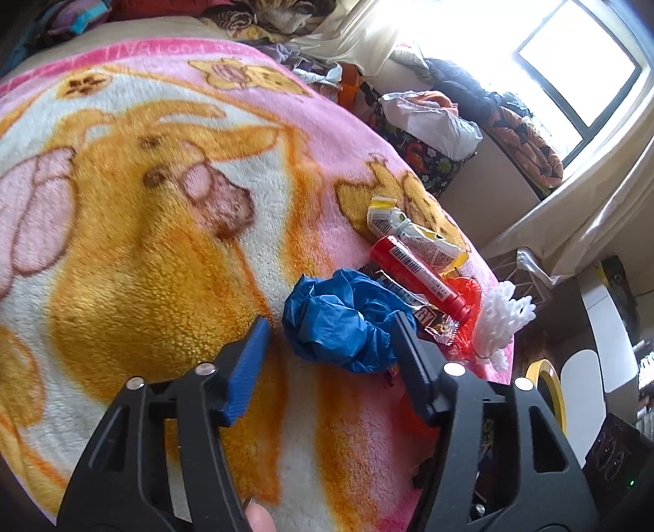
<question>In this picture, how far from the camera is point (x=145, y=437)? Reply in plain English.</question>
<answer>4.5 cm from the camera.</answer>
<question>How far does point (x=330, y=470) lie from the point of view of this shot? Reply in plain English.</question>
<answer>It's roughly 9.9 cm from the lens.</answer>
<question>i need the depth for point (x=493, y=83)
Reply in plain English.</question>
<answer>I'd estimate 130.0 cm.</answer>
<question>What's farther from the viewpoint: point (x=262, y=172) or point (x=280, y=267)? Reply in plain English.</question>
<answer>I'd go with point (x=262, y=172).</answer>
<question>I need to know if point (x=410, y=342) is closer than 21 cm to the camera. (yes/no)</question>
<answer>yes</answer>
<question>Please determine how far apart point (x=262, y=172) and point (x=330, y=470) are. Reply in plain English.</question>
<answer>About 21.4 cm.</answer>
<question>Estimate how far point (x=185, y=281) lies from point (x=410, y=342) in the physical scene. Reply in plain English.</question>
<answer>10.4 cm or so.</answer>
